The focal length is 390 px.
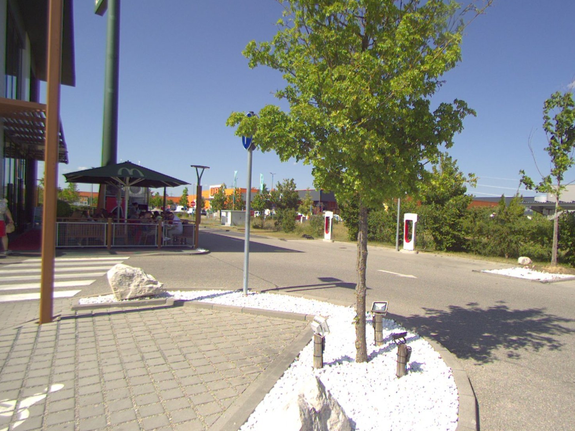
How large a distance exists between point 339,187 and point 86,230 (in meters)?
11.6

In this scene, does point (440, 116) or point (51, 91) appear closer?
point (440, 116)

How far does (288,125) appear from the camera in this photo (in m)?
3.68

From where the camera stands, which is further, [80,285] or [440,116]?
[80,285]

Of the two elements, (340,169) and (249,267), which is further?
(249,267)

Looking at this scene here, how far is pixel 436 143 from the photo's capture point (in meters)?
3.81

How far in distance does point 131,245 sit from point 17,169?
32.3 feet

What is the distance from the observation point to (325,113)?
9.49ft

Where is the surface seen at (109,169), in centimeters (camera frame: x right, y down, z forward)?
(-607, -150, 1347)

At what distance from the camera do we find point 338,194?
12.2ft

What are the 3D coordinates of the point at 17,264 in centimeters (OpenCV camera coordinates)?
(-630, 110, 926)

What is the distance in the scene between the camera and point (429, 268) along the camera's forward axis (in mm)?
11671

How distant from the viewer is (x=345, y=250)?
1657 cm

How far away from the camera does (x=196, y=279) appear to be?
809cm

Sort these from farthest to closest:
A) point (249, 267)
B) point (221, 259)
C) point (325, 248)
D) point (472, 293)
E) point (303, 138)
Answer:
point (325, 248) > point (221, 259) > point (249, 267) > point (472, 293) > point (303, 138)

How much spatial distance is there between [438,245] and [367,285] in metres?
13.5

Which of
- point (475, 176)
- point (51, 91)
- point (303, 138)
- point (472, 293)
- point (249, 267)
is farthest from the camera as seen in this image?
point (249, 267)

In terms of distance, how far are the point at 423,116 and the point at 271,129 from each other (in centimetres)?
156

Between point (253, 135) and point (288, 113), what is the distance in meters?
0.52

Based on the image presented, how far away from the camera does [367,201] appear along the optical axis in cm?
347

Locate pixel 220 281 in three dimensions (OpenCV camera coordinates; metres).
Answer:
(-1.33, 1.27, 7.82)

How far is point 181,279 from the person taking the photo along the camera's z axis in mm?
7819

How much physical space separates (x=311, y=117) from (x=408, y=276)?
740 centimetres
